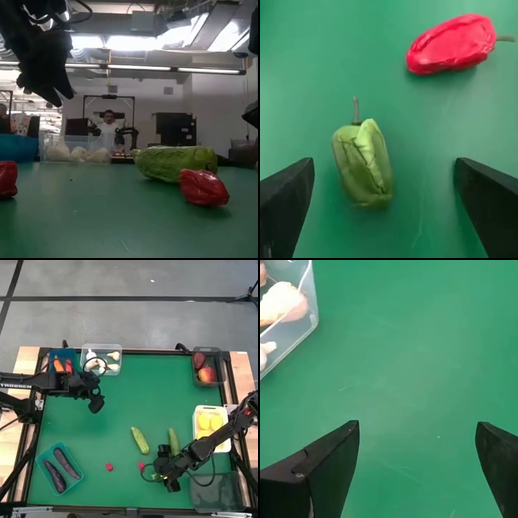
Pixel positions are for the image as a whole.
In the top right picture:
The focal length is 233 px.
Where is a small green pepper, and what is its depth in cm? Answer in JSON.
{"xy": [363, 163], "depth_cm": 9.8}
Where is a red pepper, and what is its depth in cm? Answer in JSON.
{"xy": [452, 44], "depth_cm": 10.8}
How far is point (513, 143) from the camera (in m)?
0.112
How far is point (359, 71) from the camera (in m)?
0.136
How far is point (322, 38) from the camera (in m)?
0.146
